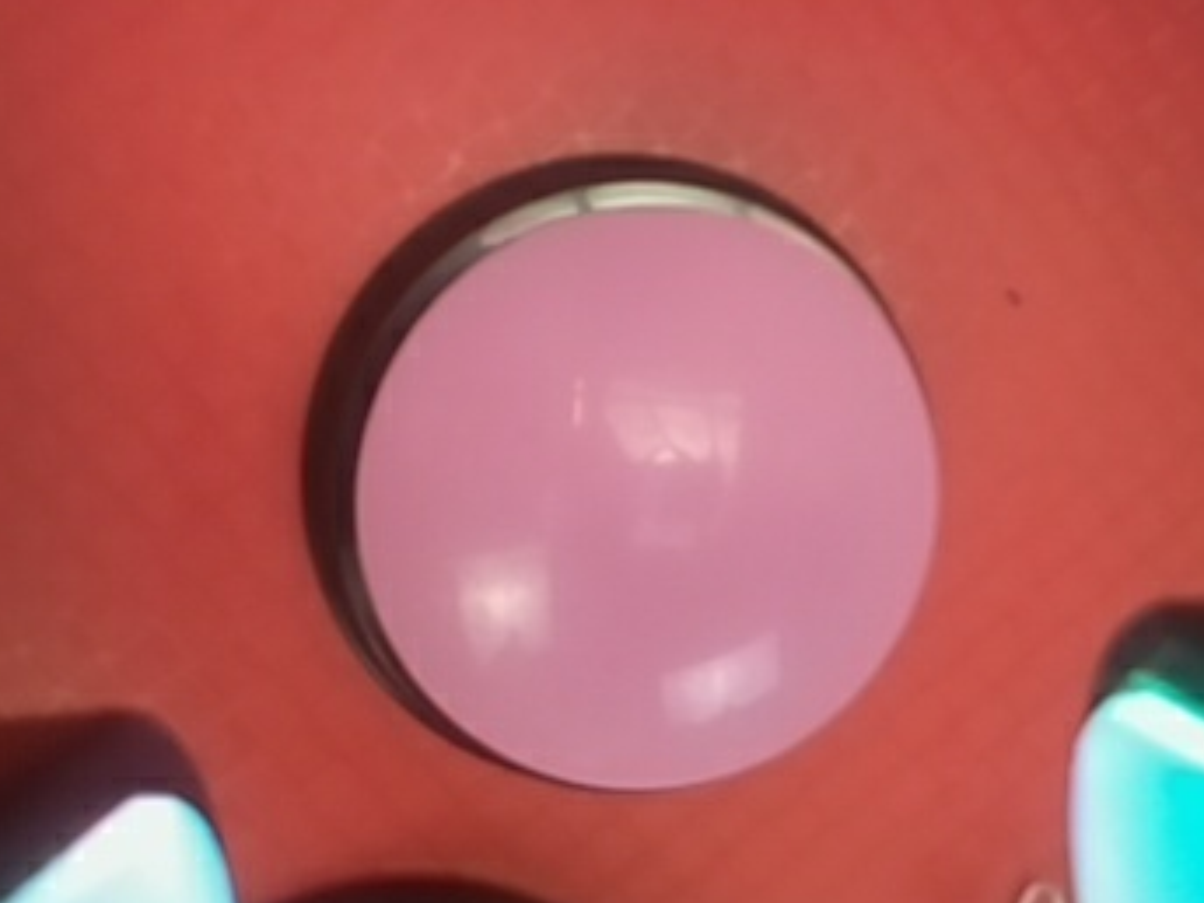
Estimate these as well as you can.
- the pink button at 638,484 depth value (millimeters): 135
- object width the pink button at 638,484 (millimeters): 78
